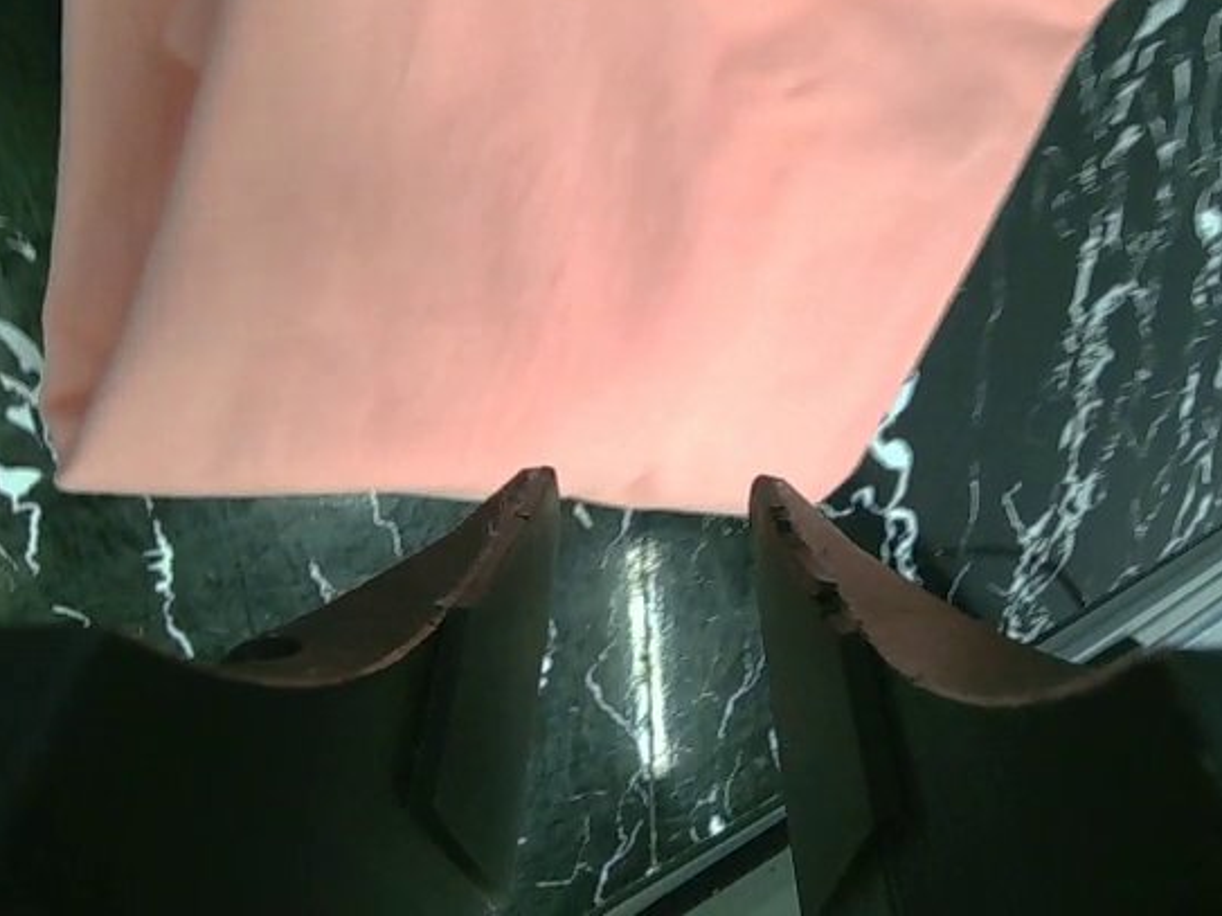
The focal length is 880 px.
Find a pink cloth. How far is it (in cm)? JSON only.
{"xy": [588, 156], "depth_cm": 19.5}
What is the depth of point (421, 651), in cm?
7.5
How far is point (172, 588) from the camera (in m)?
0.221
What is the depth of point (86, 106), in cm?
16.8
